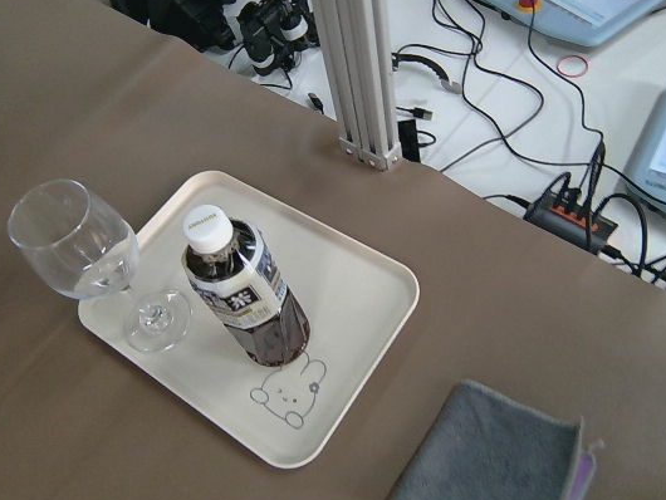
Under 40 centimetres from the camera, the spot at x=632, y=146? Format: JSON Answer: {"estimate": false}
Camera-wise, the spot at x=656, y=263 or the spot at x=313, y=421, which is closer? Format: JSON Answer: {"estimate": "spot at x=313, y=421"}
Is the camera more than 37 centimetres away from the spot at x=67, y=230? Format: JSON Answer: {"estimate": true}
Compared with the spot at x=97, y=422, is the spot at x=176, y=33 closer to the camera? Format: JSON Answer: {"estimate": false}
